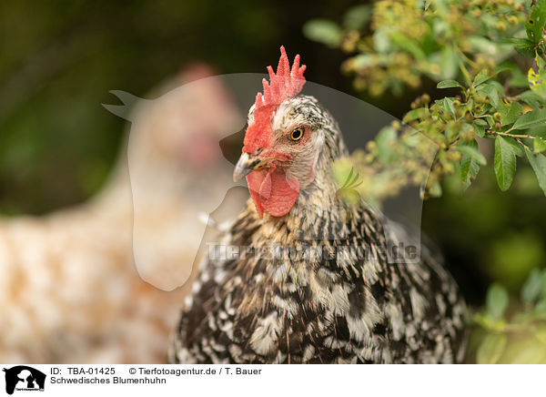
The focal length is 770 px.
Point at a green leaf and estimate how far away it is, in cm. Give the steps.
Pixel: (504, 162)
Edge pixels: (503, 137), (505, 190)
Span in pixels = √((505 − 503)² + (190 − 137)²) = 53 px
Physical span ≈ 3.5 cm
Depth = focal length × physical span / span in pixels = 770 × 3.5 / 53 = 50.8 cm
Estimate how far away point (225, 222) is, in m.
0.588
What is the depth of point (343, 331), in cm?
53.7
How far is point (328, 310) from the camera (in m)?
0.533
